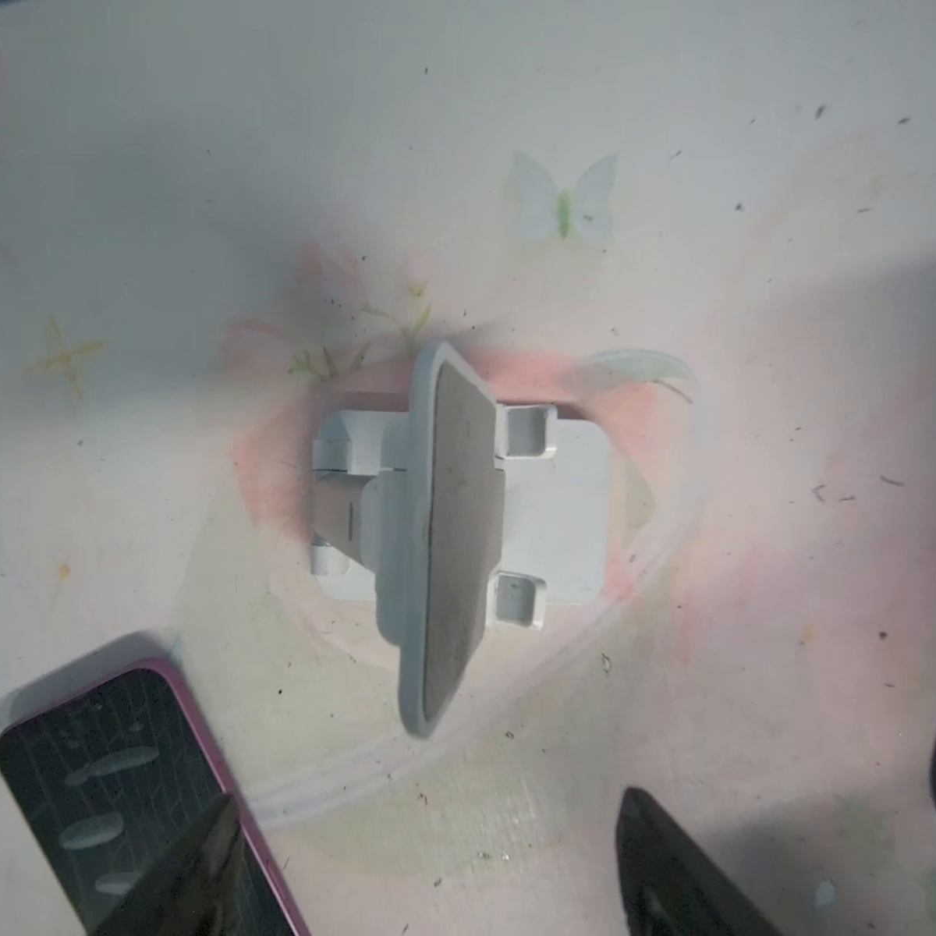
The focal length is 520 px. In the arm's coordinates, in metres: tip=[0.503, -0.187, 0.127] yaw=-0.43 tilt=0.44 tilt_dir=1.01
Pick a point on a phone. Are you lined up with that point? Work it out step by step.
Phone: pixel (115, 771)
Spot straight below the gripper: (401, 637)
Error right in the picture ≈ -0.108 m
Error up in the picture ≈ -0.044 m
Picture right, in the arm's axes = (cos(yaw), sin(yaw)) = (cos(-0.43), sin(-0.43)) = (0.909, -0.417)
Picture up, in the arm's axes = (-sin(yaw), cos(yaw)) = (0.417, 0.909)
Move = error right * picture right + error up * picture up = -0.108 * (0.909, -0.417) + (-0.044) * (0.417, 0.909) = (-0.117, 0.005) m
New position = tip + move = (0.503, -0.187) + (-0.117, 0.005) = (0.386, -0.182) m
Distance to move = sqrt((-0.117)^2 + 0.005^2) = 0.117 m
Lined up (within 0.02 m)? 0.117 >= 0.02, so no
